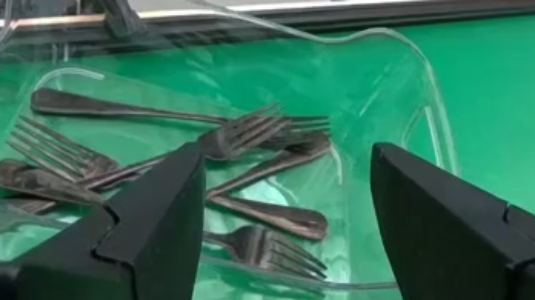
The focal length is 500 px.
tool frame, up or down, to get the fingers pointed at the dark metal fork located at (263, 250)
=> Down
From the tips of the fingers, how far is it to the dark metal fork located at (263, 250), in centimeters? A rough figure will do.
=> About 21 centimeters
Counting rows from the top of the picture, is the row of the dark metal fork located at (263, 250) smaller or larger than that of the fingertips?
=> Larger
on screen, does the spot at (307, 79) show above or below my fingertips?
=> Above
